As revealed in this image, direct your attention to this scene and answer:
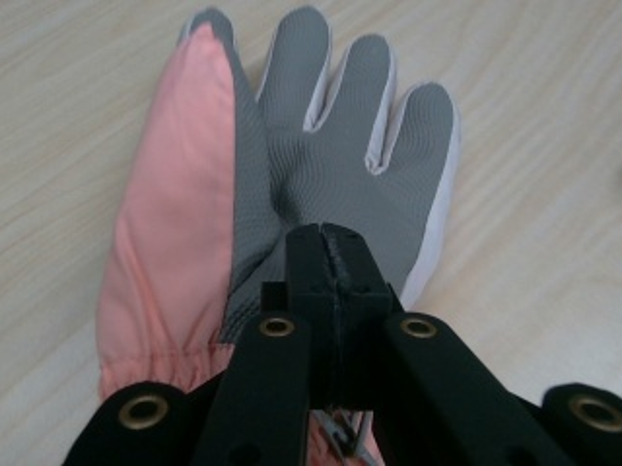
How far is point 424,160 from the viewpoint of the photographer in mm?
157

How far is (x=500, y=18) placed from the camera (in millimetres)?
229

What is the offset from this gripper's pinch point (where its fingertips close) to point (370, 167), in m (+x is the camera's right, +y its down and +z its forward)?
(0.019, -0.031, 0.043)

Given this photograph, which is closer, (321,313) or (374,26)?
(321,313)

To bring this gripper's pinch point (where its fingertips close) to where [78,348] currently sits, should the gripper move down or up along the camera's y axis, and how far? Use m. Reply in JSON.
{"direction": "down", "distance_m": 0.034}

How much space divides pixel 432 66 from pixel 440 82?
11 mm

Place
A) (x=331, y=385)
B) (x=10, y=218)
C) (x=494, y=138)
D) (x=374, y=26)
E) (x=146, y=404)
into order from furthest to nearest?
(x=374, y=26)
(x=494, y=138)
(x=10, y=218)
(x=331, y=385)
(x=146, y=404)

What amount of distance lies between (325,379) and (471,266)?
0.104 metres

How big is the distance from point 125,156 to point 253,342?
14.3 cm

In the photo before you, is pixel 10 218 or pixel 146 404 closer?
pixel 146 404

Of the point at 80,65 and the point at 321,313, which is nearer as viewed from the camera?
the point at 321,313

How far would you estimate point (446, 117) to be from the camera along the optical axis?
164 mm

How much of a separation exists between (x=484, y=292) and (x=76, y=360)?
0.150 metres

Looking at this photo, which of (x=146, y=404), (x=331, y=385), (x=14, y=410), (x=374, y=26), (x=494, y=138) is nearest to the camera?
(x=146, y=404)

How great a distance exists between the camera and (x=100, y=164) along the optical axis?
7.05 inches

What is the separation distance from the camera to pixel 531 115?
201 mm

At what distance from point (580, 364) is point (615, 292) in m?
0.033

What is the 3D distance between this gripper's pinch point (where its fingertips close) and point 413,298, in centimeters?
3.1

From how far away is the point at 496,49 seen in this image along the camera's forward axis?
0.719ft

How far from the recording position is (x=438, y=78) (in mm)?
209

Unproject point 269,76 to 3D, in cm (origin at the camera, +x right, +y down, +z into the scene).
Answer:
(-1.8, -6.7, 18.0)

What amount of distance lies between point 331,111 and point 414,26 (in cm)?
9.6

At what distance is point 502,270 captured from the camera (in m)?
0.165

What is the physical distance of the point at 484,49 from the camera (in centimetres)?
21.9

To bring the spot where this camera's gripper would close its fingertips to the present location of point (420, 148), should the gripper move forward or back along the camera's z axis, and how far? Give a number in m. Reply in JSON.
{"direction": "forward", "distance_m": 0.046}

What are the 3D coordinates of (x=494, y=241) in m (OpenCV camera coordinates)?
(0.072, 0.003, 0.171)

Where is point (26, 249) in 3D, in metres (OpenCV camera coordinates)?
(-0.114, 0.007, 0.160)
